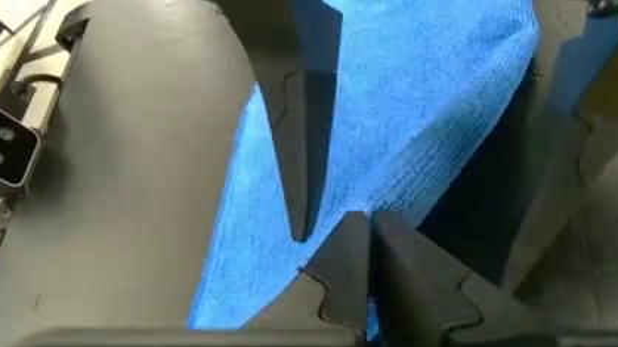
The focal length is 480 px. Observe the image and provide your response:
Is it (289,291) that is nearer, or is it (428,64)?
(289,291)

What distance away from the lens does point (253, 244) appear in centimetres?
21.2

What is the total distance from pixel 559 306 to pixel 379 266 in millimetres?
105

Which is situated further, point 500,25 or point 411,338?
point 500,25

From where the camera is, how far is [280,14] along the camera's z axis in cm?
11.6

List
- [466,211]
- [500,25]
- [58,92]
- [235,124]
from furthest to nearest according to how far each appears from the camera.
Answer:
[58,92]
[235,124]
[500,25]
[466,211]

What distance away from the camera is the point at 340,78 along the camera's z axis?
245mm

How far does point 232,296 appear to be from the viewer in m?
0.204

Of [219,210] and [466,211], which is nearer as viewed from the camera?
[466,211]

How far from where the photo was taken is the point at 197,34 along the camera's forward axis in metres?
0.320

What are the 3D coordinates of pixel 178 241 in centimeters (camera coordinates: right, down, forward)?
(-6.4, 3.3, 23.8)

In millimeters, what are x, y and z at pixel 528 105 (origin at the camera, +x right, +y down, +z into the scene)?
(94, -29, 201)

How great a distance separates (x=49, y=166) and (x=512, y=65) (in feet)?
0.910

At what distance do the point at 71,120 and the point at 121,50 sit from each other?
0.203 feet

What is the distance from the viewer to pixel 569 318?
158 millimetres

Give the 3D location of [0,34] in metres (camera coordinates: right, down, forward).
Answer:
(-1.592, -0.720, 2.464)

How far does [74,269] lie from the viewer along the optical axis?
255 millimetres

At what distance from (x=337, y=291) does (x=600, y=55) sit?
0.084 metres

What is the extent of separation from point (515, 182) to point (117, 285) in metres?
0.189

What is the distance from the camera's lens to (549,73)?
0.205m

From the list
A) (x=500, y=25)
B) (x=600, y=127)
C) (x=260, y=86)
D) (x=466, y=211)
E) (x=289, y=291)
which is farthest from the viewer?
(x=500, y=25)

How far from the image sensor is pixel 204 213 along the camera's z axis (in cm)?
24.1

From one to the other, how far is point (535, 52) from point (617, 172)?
0.221ft
